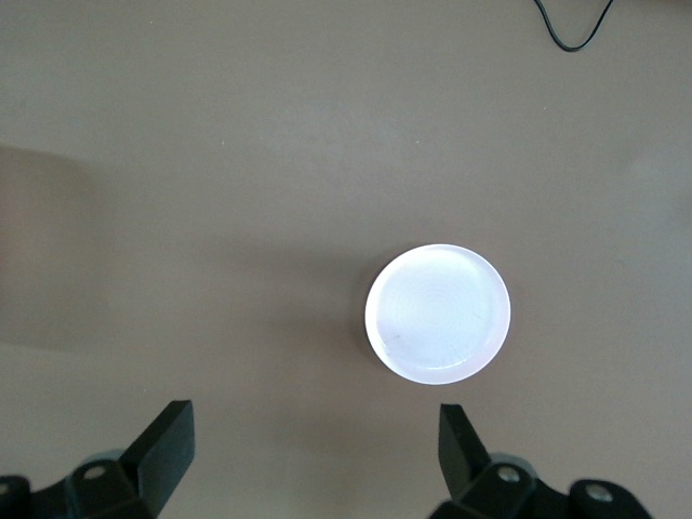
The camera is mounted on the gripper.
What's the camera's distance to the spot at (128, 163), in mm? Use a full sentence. Seen from the camera, the spot at (128, 163) lies at a depth of 522 mm.
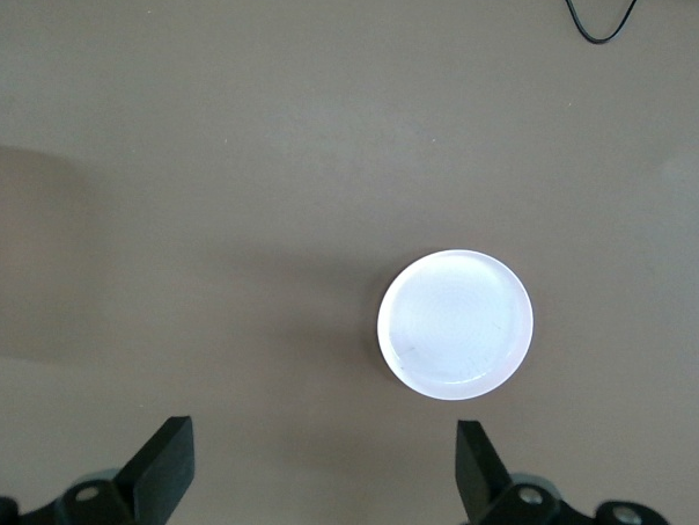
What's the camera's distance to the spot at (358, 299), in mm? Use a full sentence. Seen from the camera, the spot at (358, 299) lies at a depth of 546 mm.
